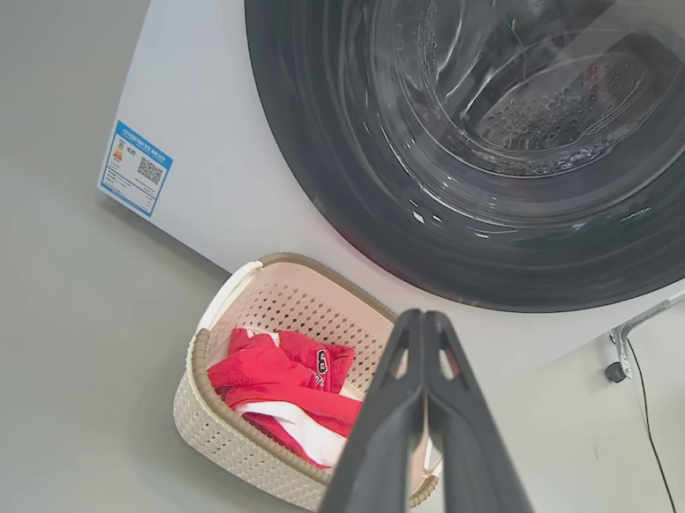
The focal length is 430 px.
Which of the spot at pixel column 372, row 87 and the spot at pixel column 196, row 267 is the camera farther from? Answer in JSON. Answer: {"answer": "spot at pixel column 196, row 267"}
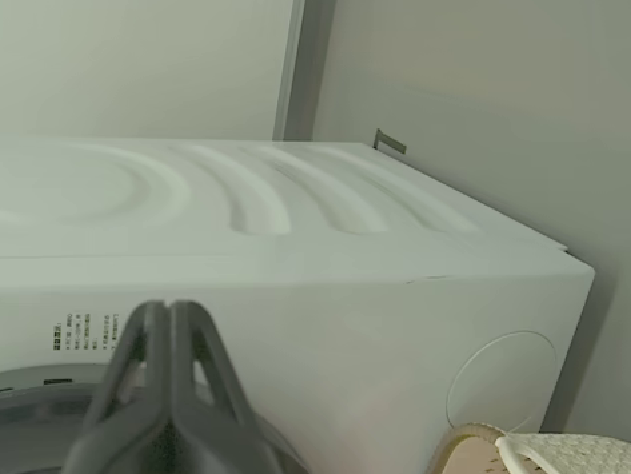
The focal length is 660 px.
Which of the spot at pixel column 156, row 75 and the spot at pixel column 447, row 162 is the camera farther from? Answer in JSON. Answer: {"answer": "spot at pixel column 156, row 75"}
